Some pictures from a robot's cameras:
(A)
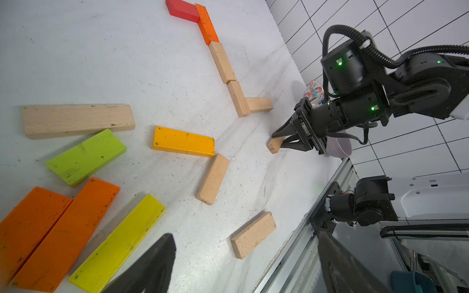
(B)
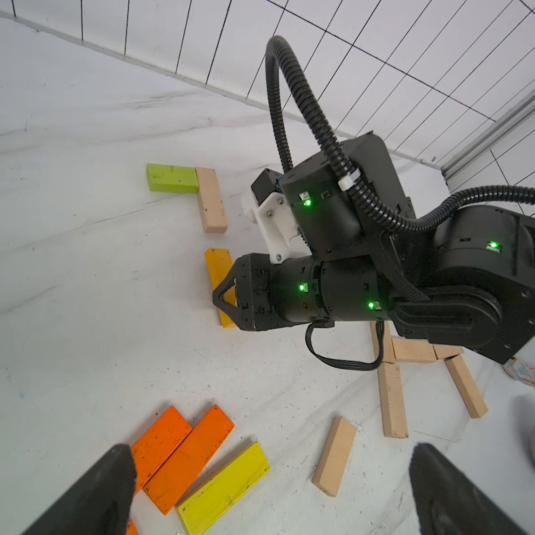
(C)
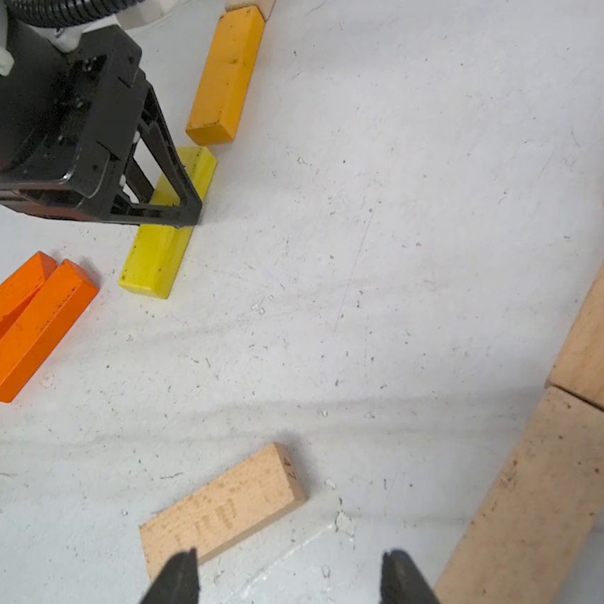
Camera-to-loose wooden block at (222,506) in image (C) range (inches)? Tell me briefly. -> About 7.9 in from the camera.
